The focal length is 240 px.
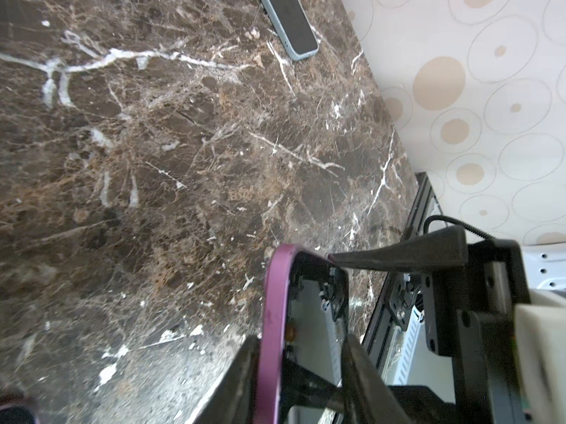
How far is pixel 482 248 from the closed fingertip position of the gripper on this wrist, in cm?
11.7

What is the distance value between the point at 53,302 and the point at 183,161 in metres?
0.122

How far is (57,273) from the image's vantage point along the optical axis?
0.154 metres

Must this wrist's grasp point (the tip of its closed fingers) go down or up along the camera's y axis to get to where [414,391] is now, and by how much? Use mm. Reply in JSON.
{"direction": "down", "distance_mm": 59}

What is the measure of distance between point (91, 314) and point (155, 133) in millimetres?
130

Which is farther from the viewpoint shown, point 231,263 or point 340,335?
point 231,263

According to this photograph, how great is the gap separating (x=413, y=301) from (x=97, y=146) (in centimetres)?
47.7

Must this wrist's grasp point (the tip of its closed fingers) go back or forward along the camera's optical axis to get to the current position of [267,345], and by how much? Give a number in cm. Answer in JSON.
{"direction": "back", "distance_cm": 1.9}

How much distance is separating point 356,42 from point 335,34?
0.081 meters

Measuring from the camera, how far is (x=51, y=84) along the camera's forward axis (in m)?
0.169

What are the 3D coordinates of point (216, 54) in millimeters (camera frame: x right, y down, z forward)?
(-69, -155, 257)

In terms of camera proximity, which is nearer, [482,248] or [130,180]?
[482,248]

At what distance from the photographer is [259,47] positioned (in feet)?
0.983

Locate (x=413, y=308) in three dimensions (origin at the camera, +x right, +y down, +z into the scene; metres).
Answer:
(0.242, 0.167, 0.422)

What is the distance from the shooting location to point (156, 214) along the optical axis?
7.60 inches

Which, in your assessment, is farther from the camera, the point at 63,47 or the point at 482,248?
the point at 63,47

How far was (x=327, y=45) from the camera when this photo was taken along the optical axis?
40.7cm

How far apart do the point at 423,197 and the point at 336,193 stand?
356mm

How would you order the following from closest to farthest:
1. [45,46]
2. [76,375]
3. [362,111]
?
1. [76,375]
2. [45,46]
3. [362,111]

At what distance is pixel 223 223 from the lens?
226 millimetres

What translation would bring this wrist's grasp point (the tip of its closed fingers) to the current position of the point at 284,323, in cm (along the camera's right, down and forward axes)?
(-0.6, -1.7, -1.6)

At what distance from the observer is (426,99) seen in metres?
0.539

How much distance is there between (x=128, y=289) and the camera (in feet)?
0.571

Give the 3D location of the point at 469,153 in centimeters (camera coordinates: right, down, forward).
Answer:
(45.4, -13.2, 54.2)

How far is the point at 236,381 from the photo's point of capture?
0.070m

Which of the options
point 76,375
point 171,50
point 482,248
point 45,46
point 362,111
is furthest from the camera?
point 362,111

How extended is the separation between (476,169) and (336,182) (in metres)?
0.447
